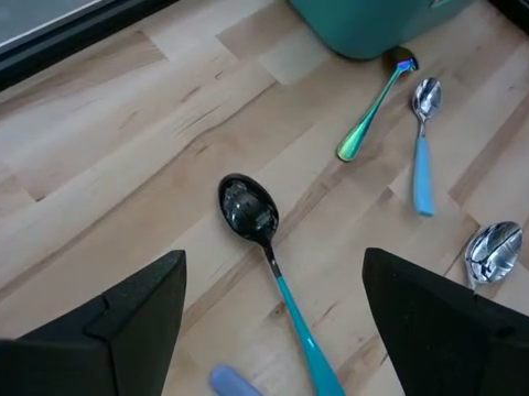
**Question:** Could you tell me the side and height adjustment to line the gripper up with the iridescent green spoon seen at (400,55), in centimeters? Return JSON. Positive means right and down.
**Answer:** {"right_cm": 15.6, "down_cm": -7.2}

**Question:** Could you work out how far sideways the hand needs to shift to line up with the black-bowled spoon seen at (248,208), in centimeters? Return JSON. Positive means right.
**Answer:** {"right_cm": -0.7}

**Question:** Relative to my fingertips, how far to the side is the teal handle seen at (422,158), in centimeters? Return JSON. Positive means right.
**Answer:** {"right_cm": 15.8}

